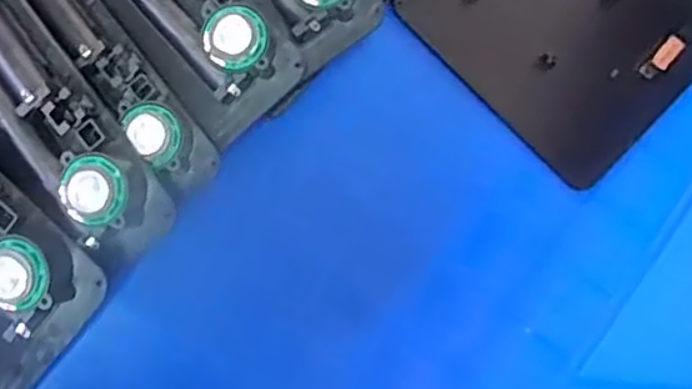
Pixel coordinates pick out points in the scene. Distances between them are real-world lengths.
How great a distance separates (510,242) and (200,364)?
0.433 feet

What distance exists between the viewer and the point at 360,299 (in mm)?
299

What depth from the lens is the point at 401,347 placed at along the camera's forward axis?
298mm

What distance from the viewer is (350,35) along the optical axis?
0.268 m

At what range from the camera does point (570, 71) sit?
0.337 meters

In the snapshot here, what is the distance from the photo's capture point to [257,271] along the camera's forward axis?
0.290m

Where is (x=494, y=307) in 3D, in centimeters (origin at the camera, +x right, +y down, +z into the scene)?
(5.4, 4.4, 31.1)

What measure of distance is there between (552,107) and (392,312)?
110mm

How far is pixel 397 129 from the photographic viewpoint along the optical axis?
0.313m

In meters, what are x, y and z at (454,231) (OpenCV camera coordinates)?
(0.040, 0.014, 0.313)

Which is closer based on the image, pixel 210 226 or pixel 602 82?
pixel 210 226

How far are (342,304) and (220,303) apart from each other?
0.048m

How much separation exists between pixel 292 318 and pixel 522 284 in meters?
0.092

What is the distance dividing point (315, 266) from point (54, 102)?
126 millimetres

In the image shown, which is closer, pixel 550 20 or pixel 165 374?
pixel 165 374

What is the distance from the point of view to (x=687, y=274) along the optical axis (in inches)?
11.43

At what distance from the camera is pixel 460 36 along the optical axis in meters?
0.327

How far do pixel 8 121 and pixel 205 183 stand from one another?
88 millimetres

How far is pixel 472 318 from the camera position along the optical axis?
0.308 metres

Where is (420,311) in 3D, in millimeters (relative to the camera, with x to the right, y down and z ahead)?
(26, 45, 303)
